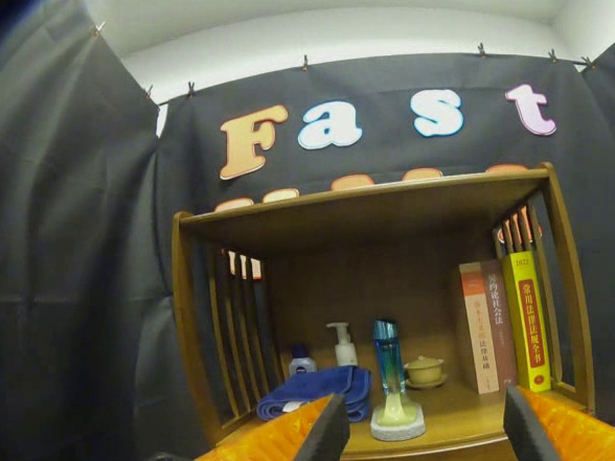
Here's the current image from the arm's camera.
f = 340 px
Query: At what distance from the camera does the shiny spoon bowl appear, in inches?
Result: I can't spot any shiny spoon bowl.
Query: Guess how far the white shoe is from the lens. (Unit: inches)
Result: There isn't a white shoe in this view.
